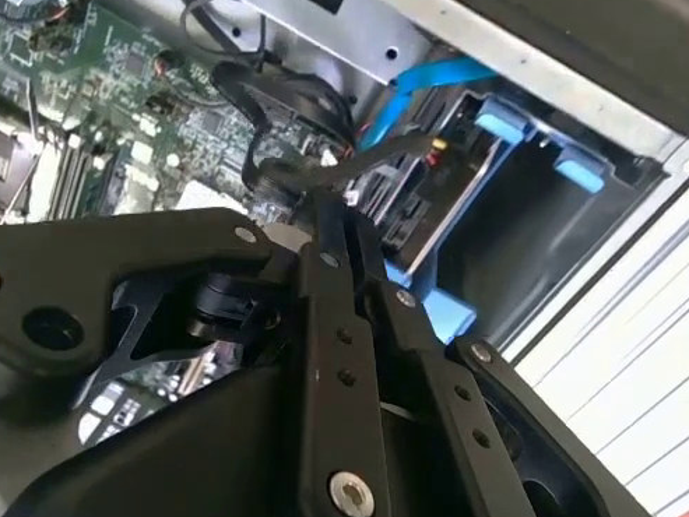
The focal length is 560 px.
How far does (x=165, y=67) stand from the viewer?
0.324m

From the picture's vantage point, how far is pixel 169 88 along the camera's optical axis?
13.54 inches

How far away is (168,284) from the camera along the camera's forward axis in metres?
0.096

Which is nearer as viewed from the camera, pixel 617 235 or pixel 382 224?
pixel 617 235

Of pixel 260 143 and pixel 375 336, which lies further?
pixel 260 143

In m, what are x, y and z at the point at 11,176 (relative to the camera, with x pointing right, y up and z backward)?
(-0.245, 0.060, -0.393)

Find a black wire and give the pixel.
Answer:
[280,176]

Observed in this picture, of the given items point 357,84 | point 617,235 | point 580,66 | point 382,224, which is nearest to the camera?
point 580,66

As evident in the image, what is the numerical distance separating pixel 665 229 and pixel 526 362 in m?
0.134

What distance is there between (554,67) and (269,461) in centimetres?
14.3

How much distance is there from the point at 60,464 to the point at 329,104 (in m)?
0.294

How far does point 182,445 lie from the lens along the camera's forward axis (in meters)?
0.070

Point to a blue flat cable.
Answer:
[431, 74]

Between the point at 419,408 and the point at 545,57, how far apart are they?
118 millimetres

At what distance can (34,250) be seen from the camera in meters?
0.079

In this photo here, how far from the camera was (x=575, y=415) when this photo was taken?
431mm

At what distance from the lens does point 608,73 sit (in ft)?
0.535

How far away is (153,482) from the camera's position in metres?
0.064

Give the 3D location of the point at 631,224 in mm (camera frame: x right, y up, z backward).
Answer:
(95, 11, -187)
